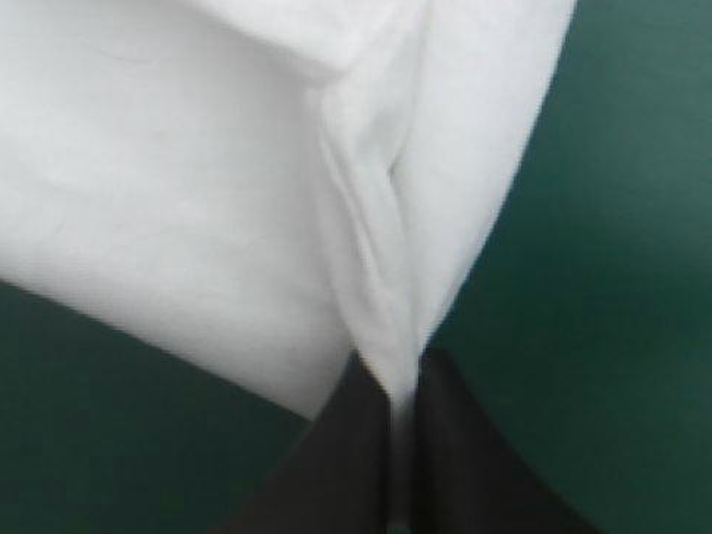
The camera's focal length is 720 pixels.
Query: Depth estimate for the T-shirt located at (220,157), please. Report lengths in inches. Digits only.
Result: 5.2
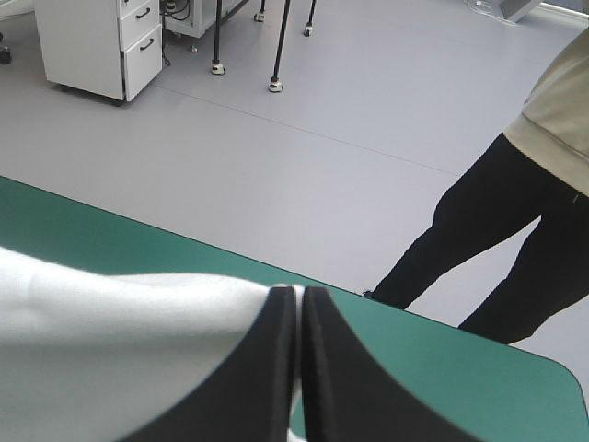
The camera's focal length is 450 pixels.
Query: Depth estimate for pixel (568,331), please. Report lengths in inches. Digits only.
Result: 66.0
